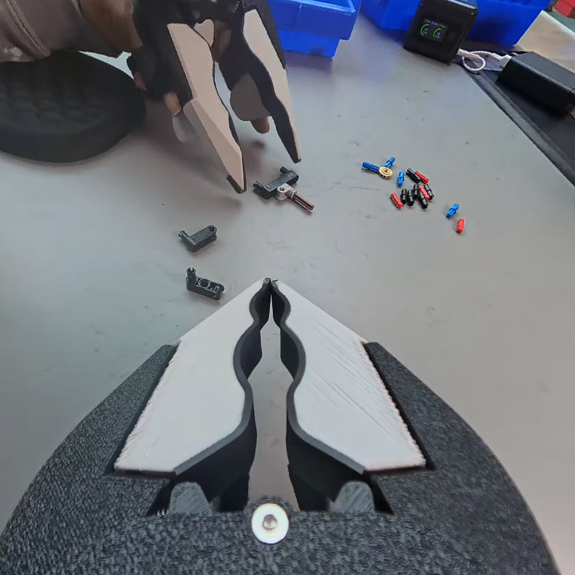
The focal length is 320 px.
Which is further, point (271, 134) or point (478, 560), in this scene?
point (271, 134)

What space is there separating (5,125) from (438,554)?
1.059 ft

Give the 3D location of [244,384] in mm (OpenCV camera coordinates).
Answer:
(-11, 25, 81)

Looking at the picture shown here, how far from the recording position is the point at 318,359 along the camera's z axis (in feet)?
0.294

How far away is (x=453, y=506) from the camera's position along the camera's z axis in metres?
0.056

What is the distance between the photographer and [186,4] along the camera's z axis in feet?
0.698

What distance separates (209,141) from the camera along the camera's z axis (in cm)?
23.2

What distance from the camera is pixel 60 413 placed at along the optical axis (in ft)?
0.478

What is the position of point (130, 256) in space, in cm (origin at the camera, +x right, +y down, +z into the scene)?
(-10.2, -1.8, 20.6)

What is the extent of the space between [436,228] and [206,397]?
0.264m

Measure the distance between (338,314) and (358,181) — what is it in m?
0.145

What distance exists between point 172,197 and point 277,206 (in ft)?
0.262

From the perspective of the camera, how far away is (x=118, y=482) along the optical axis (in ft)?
0.186

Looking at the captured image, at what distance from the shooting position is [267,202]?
10.33 inches

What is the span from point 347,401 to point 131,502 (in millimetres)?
49

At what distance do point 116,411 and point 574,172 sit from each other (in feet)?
1.648

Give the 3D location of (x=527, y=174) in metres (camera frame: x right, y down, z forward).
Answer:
(0.253, -0.117, 0.367)

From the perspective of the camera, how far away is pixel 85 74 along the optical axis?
0.280 meters

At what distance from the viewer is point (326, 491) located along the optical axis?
7.0cm
